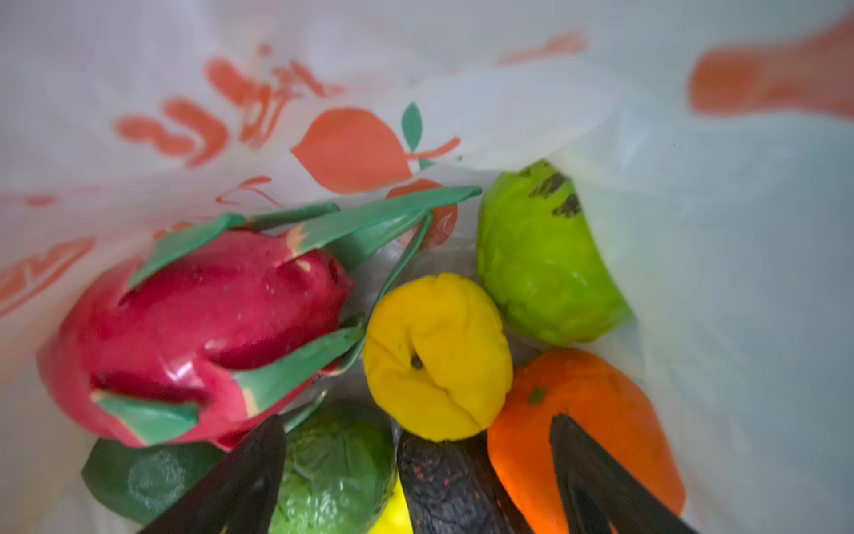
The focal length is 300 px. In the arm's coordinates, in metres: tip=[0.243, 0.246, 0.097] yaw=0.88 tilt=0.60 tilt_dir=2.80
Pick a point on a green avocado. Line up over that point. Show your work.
Green avocado: at (332, 466)
Spot straight below the gripper: (430, 397)
Error right in the picture ≈ -0.046 m
Error up in the picture ≈ -0.033 m
Picture right, in the arm's axes = (cos(yaw), sin(yaw)) = (cos(0.88), sin(0.88)) = (0.637, 0.771)
Picture up, in the arm's axes = (-sin(yaw), cos(yaw)) = (-0.771, 0.637)
Move = error right · picture right + error up · picture up = -0.046 · (0.637, 0.771) + (-0.033) · (-0.771, 0.637) = (-0.004, -0.056) m
Goal = tip + move = (0.243, 0.246) + (-0.004, -0.056) = (0.239, 0.190) m
Distance to move = √((-0.004)² + (-0.056)²) = 0.056 m
Lined up before the move (within 0.02 m)? 0.056 ≥ 0.02, so no
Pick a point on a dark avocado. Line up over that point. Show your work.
Dark avocado: at (452, 481)
Spot straight below the gripper: (430, 397)
Error right in the picture ≈ 0.006 m
Error up in the picture ≈ -0.038 m
Picture right, in the arm's axes = (cos(yaw), sin(yaw)) = (cos(0.88), sin(0.88)) = (0.637, 0.771)
Picture up, in the arm's axes = (-sin(yaw), cos(yaw)) = (-0.771, 0.637)
Move = error right · picture right + error up · picture up = 0.006 · (0.637, 0.771) + (-0.038) · (-0.771, 0.637) = (0.033, -0.020) m
Goal = tip + move = (0.243, 0.246) + (0.033, -0.020) = (0.276, 0.226) m
Distance to move = √(0.033² + (-0.020)²) = 0.039 m
Lined up before the move (within 0.02 m)? 0.039 ≥ 0.02, so no
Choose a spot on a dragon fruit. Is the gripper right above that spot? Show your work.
Dragon fruit: at (194, 332)
Spot straight below the gripper: (430, 397)
Error right in the picture ≈ -0.081 m
Error up in the picture ≈ 0.027 m
Picture right, in the arm's axes = (cos(yaw), sin(yaw)) = (cos(0.88), sin(0.88)) = (0.637, 0.771)
Picture up, in the arm's axes = (-sin(yaw), cos(yaw)) = (-0.771, 0.637)
Move = error right · picture right + error up · picture up = -0.081 · (0.637, 0.771) + 0.027 · (-0.771, 0.637) = (-0.072, -0.045) m
Goal = tip + move = (0.243, 0.246) + (-0.072, -0.045) = (0.171, 0.201) m
Distance to move = √((-0.072)² + (-0.045)²) = 0.085 m
Lined up (within 0.02 m)? 0.085 ≥ 0.02, so no
